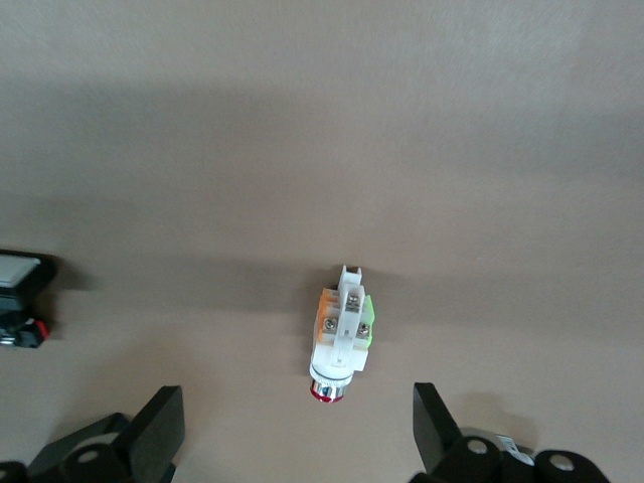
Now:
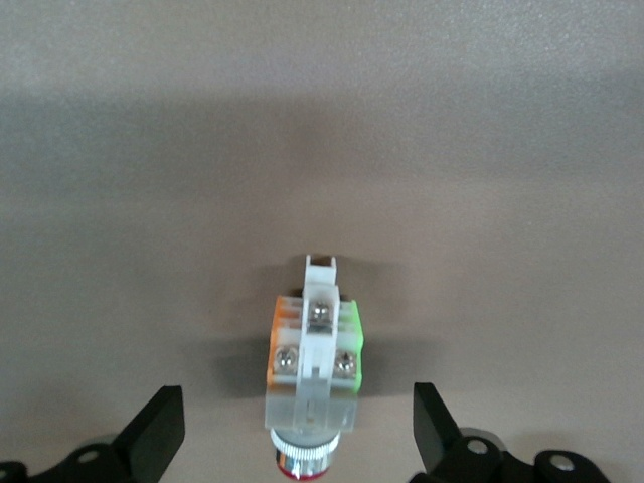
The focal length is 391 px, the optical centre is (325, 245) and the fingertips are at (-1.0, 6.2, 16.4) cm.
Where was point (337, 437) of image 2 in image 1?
[351, 375]
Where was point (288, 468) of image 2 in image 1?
[318, 392]
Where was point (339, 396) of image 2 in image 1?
[358, 348]
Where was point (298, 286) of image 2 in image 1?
[335, 282]
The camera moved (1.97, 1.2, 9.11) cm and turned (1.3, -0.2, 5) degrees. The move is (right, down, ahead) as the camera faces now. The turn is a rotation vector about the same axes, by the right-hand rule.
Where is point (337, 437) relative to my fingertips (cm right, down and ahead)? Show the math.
Match in image 1: (351, 375)
Lens distortion: small
With the camera's turn undone = (351, 375) rotated by (-1.3, 0.2, -5) degrees = (364, 382)
Shift in y = 382 − 437 = -55 px
Pixels from centre = 382 − 245 = 137 px
Depth = (focal length × move down − pixels from centre × move ahead) ÷ shift = (391 × 1.2 − 137 × 9.11) ÷ (-55) = (469.2 − 1248.07) ÷ (-55) = -778.87 ÷ (-55) = 14.2 cm
Right of the camera = (x − centre x) × depth ÷ focal length = (337 − 325) × 14.2 ÷ 391 = 0.4 cm
Down from the camera = (y − centre y) × depth ÷ focal length = (437 − 245) × 14.2 ÷ 391 = 7.0 cm
From the fingertips = (right, down, depth) − fingertips = (0.4, 7.0, 14.2) − (-1.0, 6.2, 16.4) = (1.4, 0.8, -2.2) cm
Between the fingers? yes
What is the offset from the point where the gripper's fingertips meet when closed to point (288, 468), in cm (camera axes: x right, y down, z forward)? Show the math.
Match in image 1: (318, 392)
Lens distortion: small
With the camera's turn undone = (318, 392) rotated by (-1.3, 0.2, -5) degrees = (333, 402)
Shift in y = 402 − 468 = -66 px
Pixels from centre = 402 − 245 = 157 px
Depth = (focal length × move down − pixels from centre × move ahead) ÷ shift = (391 × 1.2 − 157 × 9.11) ÷ (-66) = (469.2 − 1430.27) ÷ (-66) = -961.07 ÷ (-66) = 14.6 cm
Right of the camera = (x − centre x) × depth ÷ focal length = (288 − 325) × 14.6 ÷ 391 = -1.4 cm
Down from the camera = (y − centre y) × depth ÷ focal length = (468 − 245) × 14.6 ÷ 391 = 8.3 cm
From the fingertips = (right, down, depth) − fingertips = (-1.4, 8.3, 14.6) − (-1.0, 6.2, 16.4) = (-0.4, 2.1, -1.8) cm
Between the fingers? no
